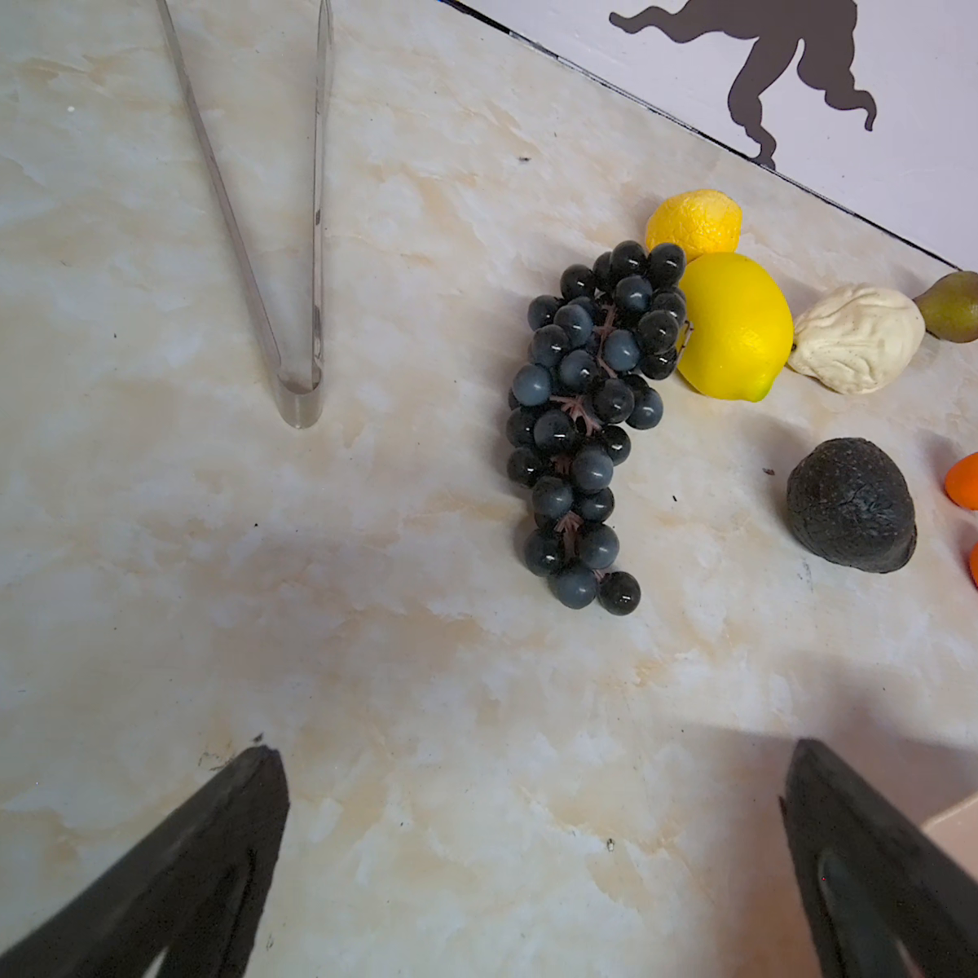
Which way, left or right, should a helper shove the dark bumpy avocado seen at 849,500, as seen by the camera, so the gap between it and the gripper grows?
right
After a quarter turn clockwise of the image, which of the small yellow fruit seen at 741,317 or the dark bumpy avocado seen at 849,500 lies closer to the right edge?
the small yellow fruit
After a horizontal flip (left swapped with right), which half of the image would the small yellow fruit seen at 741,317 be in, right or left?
left
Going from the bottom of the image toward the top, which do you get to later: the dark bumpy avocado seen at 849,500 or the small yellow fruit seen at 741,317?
the small yellow fruit
